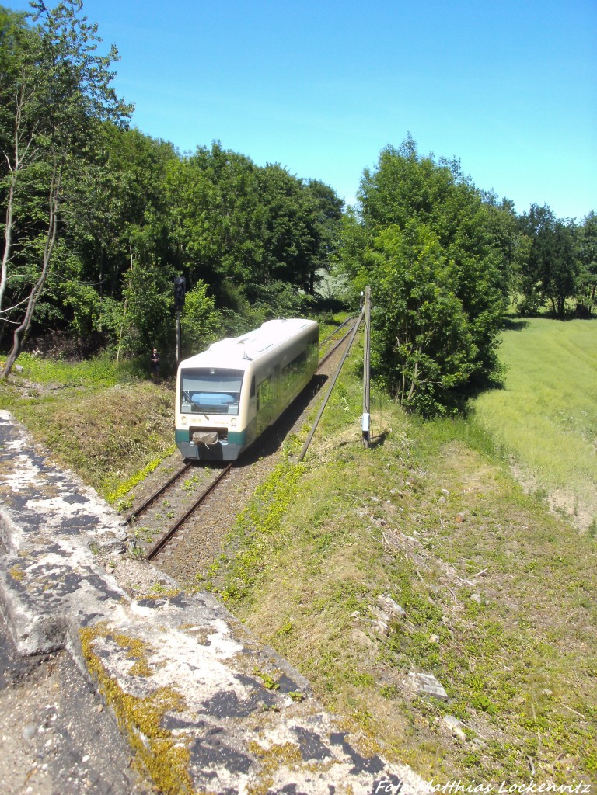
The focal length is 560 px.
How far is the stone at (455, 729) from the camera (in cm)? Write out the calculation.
Endpoints: (444, 717), (466, 738)
Actual size ~ 32.6 cm
Size in the image = sqrt((466 - 444)**2 + (738 - 717)**2) = 30 px
Distance = focal length * actual size / size in the image = 560 * 32.6 / 30 = 608.5 cm
